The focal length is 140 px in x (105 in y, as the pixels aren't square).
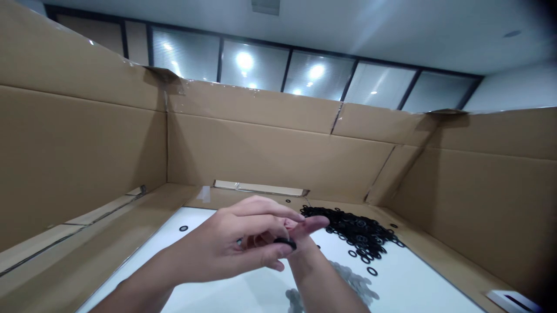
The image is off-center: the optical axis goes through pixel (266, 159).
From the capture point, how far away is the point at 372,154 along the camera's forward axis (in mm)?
656

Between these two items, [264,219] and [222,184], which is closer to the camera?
[264,219]

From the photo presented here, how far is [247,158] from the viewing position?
0.64 metres

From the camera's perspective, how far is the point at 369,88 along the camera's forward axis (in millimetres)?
3089

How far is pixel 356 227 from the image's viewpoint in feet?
1.68

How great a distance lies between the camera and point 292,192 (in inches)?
30.71

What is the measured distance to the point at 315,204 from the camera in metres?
0.69

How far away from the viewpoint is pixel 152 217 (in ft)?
1.51

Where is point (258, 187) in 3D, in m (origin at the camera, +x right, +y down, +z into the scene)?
(-0.047, 0.213, 0.781)

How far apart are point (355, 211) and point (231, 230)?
2.518 ft

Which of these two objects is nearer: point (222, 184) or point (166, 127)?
point (166, 127)

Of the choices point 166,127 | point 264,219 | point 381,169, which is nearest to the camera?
point 264,219

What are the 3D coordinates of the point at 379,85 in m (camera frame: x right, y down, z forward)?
(2.338, -2.022, 2.826)

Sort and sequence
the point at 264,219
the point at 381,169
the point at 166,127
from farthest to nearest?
the point at 381,169
the point at 166,127
the point at 264,219

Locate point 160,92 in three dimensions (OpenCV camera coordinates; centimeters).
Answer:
(-41.8, -35.2, 54.3)

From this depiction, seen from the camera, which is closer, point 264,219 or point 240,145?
point 264,219

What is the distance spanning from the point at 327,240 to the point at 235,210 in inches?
20.24

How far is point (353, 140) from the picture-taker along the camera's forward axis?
0.63m

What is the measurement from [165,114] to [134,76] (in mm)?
173

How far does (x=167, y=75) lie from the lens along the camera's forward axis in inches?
20.68

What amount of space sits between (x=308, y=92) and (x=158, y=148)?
293.3cm

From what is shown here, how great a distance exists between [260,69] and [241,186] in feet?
8.70

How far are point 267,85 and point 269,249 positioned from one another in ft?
9.34
